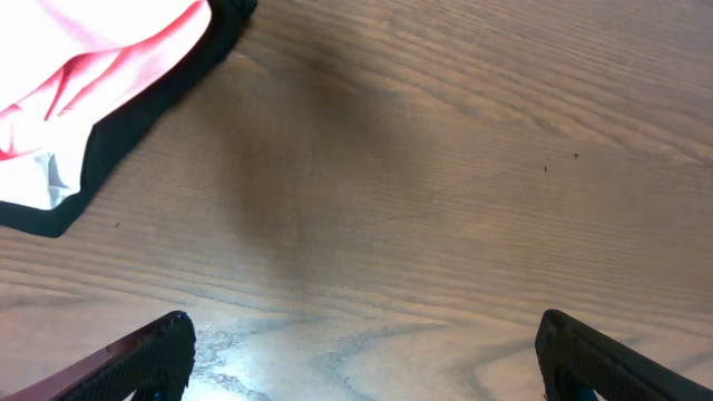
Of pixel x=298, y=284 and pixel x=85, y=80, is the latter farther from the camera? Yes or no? no
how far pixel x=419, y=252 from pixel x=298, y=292 around 0.101 m
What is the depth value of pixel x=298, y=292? around 0.268 m
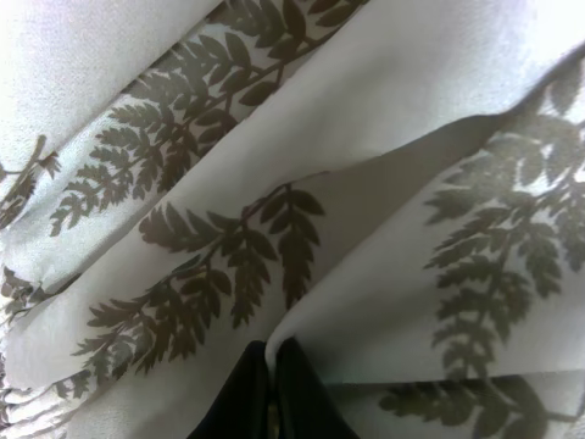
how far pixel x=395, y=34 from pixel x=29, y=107 around 0.077 m
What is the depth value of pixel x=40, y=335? around 0.098 m
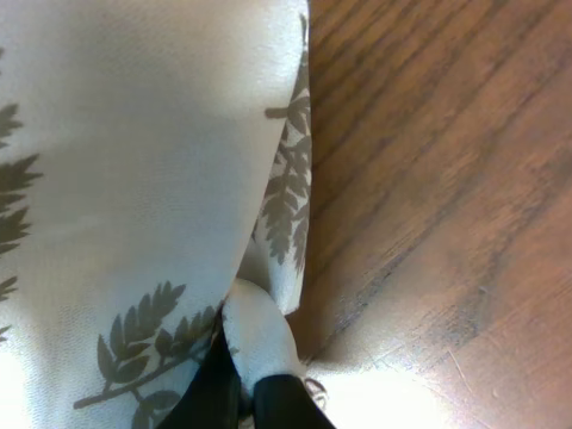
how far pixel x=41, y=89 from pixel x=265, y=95 around 0.043 m
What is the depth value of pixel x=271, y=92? around 0.082 m
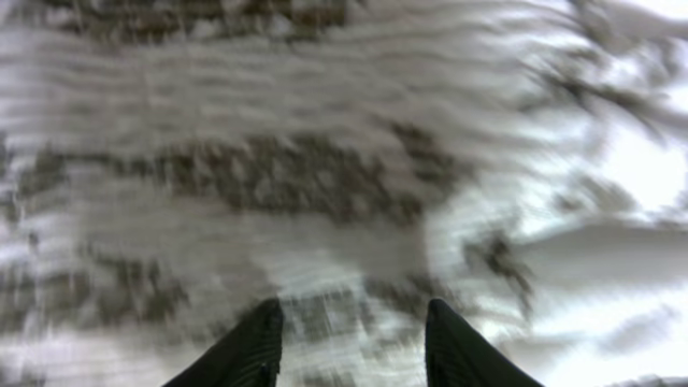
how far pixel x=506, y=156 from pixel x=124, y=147 around 0.099 m
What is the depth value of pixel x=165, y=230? around 0.087 m
